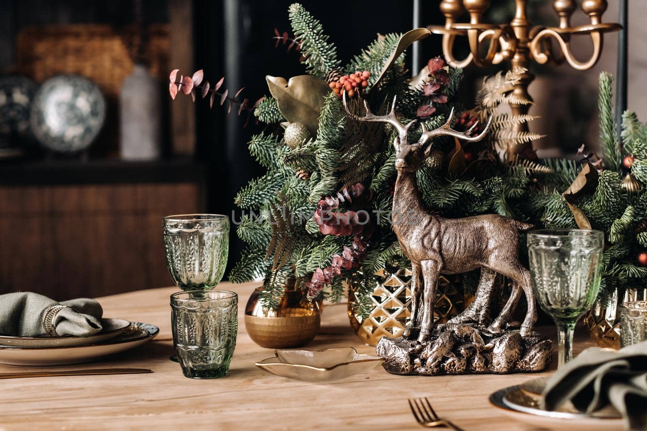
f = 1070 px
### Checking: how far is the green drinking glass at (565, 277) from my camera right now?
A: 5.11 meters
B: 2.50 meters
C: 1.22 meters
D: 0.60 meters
C

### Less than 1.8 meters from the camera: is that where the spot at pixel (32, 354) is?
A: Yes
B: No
A

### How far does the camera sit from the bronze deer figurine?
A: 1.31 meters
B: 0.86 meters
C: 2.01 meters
A

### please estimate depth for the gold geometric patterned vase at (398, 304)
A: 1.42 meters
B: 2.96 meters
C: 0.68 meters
A

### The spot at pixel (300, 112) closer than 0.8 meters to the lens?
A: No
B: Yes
A

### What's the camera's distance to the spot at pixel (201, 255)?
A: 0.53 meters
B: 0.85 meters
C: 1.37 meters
C

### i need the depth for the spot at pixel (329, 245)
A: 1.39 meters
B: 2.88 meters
A

